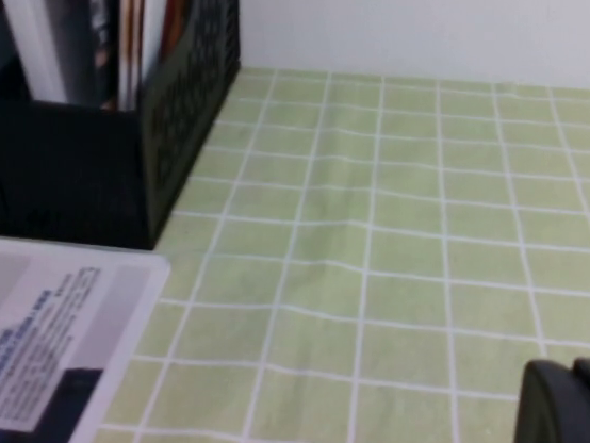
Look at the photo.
the spot at pixel <479, 225> rearward offset from the spot at pixel <264, 378> - 104 mm
the spot at pixel <28, 413> vs the spot at pixel <497, 328> nearer - The spot at pixel <28, 413>
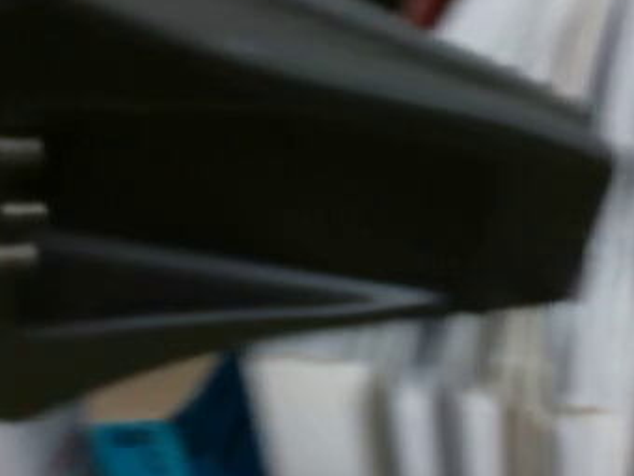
the spot at pixel <176, 391> rearward offset from the spot at pixel <228, 83> - 110 mm
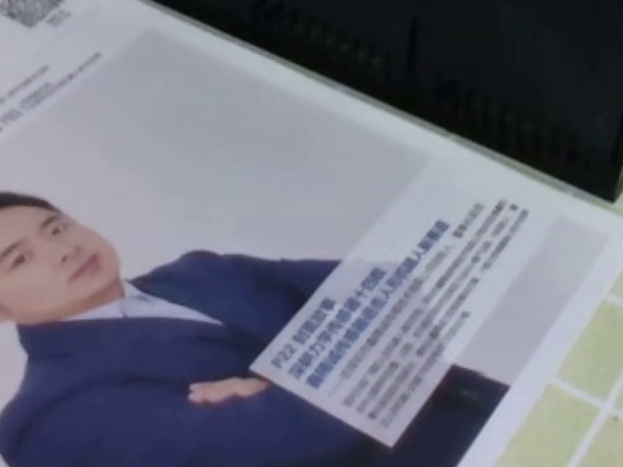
the spot at pixel <599, 180> rearward offset from the spot at pixel <322, 453> - 64 mm
